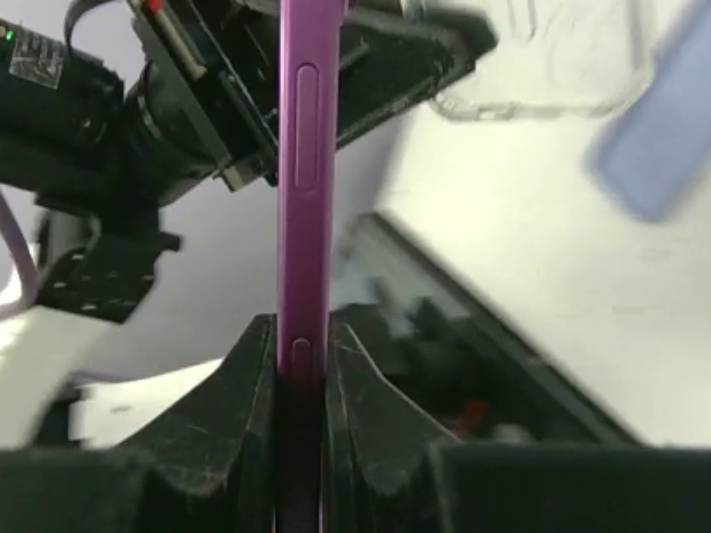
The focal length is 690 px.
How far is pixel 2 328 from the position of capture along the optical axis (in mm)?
400

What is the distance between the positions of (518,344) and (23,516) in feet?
1.773

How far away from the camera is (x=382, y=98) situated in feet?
0.770

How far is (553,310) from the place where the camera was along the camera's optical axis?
0.520 metres

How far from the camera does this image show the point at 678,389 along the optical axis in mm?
421

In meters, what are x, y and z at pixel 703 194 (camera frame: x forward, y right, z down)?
(0.419, 0.208, -0.044)

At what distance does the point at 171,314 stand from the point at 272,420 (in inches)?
29.60

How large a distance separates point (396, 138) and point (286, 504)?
66.8 centimetres

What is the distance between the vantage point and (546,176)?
1.769 ft

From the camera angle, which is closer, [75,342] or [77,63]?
[77,63]

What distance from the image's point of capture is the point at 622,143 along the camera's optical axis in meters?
0.476

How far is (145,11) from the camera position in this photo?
249 mm

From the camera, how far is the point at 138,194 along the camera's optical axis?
34.0cm

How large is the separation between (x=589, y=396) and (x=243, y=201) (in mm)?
453

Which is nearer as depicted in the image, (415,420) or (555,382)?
(415,420)

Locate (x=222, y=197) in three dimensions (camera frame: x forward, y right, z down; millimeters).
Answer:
(777, -153, -79)

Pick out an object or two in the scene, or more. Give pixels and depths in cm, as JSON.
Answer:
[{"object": "phone", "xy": [314, 91], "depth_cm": 9.9}]

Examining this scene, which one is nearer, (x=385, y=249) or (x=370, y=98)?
(x=370, y=98)
